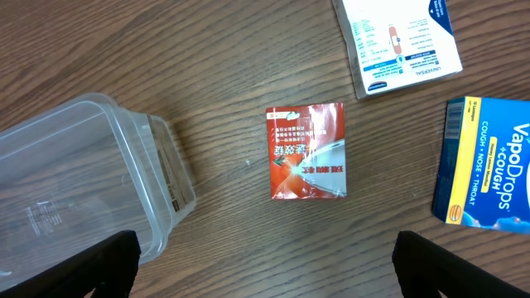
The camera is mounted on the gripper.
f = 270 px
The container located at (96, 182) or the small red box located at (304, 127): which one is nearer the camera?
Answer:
The small red box, I think.
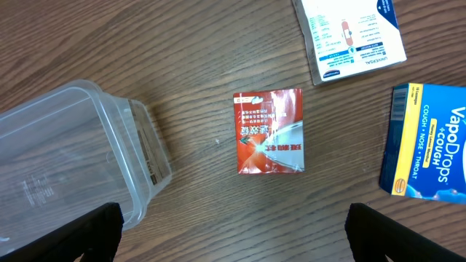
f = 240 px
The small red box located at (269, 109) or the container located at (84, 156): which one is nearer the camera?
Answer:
The small red box, I think.
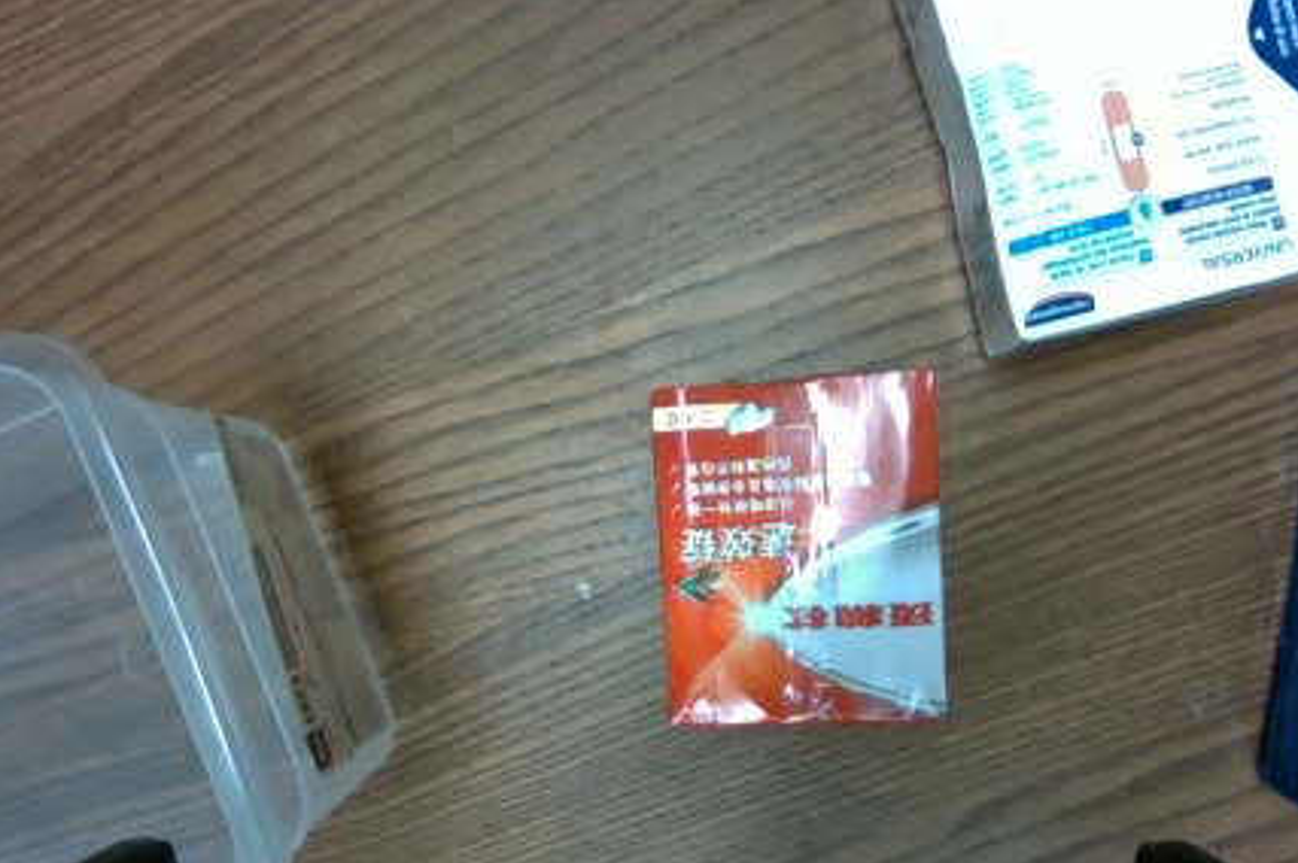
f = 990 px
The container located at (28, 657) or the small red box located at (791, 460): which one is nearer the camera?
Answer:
The small red box, I think.
